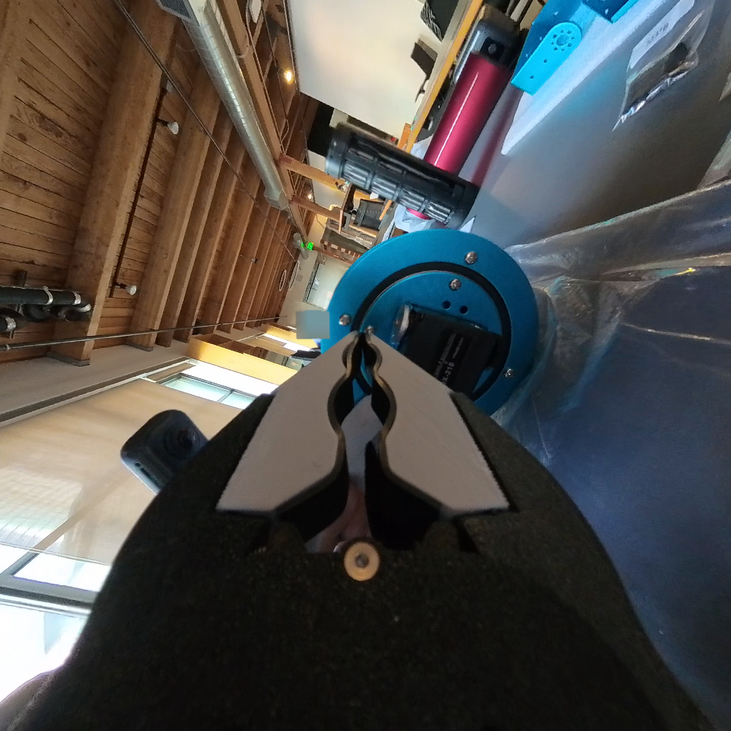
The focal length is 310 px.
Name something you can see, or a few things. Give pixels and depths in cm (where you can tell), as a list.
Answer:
- servo (455, 352): 15.2 cm
- small silver screw (369, 329)
- blue ring (502, 276)

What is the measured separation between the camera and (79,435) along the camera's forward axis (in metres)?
2.317

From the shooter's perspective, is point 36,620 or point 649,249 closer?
point 649,249

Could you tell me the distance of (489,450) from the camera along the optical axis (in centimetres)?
7.6

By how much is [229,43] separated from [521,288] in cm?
479.6

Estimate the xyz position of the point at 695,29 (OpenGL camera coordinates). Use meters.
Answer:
(0.152, 0.154, -0.141)

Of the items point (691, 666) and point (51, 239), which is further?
point (51, 239)

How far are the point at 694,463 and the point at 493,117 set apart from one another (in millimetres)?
477

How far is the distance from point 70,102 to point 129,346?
2.733 metres

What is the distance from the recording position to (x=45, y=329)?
3.005m

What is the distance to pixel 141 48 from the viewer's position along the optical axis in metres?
2.811

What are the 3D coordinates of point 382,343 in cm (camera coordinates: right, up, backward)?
(0.7, 0.9, -12.1)

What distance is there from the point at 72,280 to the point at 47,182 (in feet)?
2.915

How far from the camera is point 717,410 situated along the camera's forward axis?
9.1cm

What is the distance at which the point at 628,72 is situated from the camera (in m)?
0.175

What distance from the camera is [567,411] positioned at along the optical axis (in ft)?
0.466

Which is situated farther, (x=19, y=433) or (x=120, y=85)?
(x=120, y=85)

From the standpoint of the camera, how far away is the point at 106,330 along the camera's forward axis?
12.598 ft
